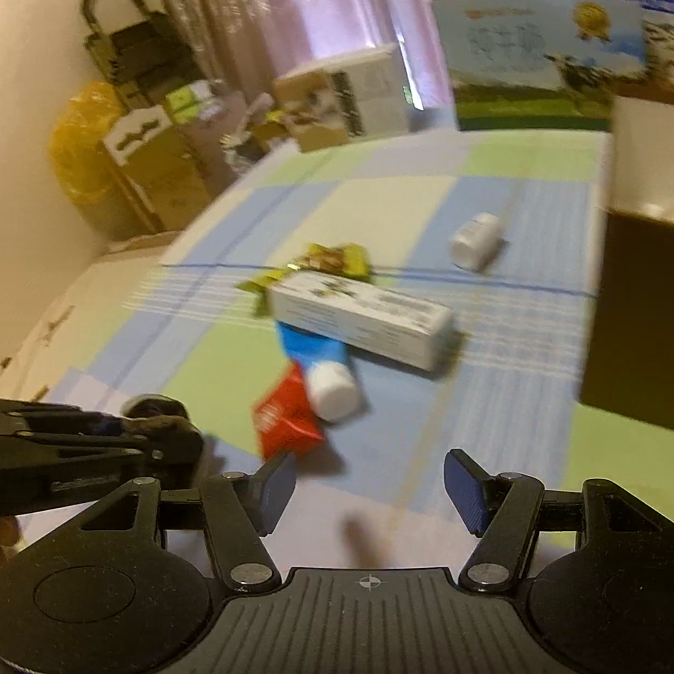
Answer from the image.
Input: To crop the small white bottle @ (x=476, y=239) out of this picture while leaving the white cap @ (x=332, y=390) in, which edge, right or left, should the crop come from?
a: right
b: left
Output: a
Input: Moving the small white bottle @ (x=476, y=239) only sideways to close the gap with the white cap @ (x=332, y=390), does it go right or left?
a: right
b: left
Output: b
